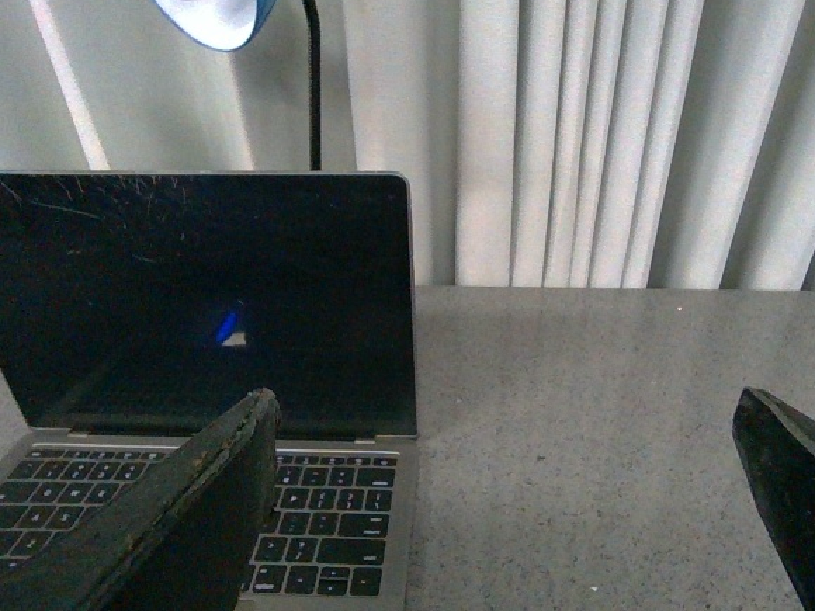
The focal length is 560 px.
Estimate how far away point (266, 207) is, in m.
0.337
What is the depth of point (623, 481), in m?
0.398
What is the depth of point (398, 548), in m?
0.344
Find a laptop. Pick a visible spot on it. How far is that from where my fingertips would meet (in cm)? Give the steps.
Where the fingertips would meet: pixel (494, 406), depth ≈ 10.0 cm
Laptop: pixel (166, 295), depth ≈ 37.2 cm
Ahead = object depth - fingertip depth = 37.2 - 10.0 = 27.2 cm
Right of the fingertips ≈ -19.7 cm
Down from the fingertips ≈ -1.2 cm
Total distance = √(ahead² + right² + down²) = √(27.2² + (-19.7)² + (-1.2)²) = 33.6 cm
